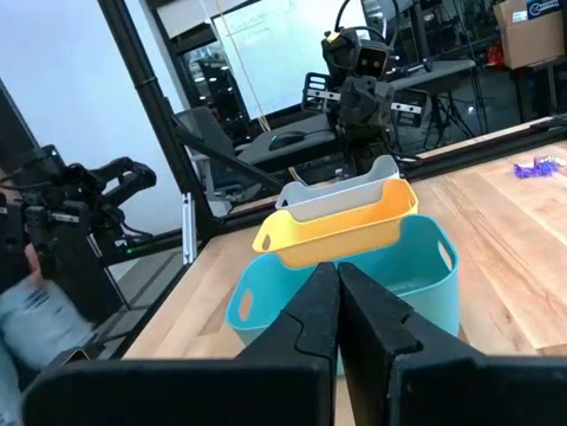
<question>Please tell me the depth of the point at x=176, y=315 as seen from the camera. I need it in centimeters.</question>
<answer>55.8 centimeters.</answer>
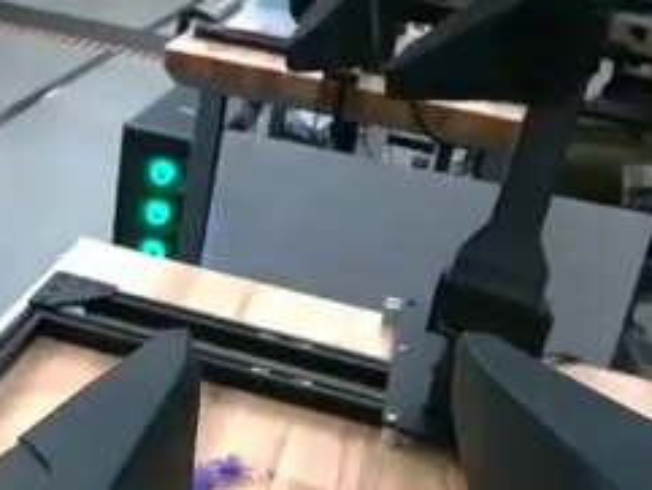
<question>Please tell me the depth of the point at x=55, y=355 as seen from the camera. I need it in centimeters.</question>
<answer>72.2 centimeters.</answer>
